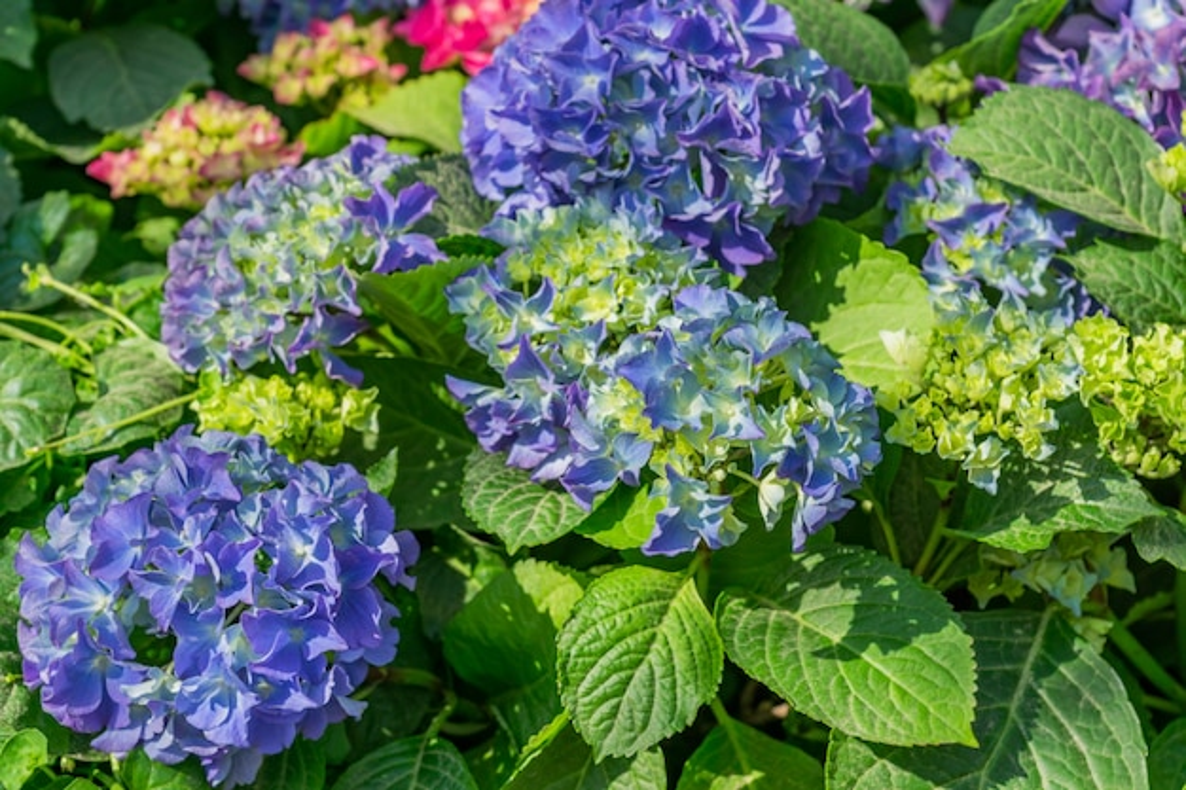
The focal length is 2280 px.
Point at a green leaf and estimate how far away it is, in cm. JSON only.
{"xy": [857, 646], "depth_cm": 89.4}
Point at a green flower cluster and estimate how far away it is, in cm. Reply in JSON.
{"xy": [986, 387], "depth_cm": 90.0}
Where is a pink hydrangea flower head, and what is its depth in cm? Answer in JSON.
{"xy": [197, 152], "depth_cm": 117.1}
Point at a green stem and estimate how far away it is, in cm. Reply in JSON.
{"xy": [118, 423], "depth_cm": 100.0}
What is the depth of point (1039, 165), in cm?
102.1
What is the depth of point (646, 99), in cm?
97.3
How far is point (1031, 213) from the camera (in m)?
1.027
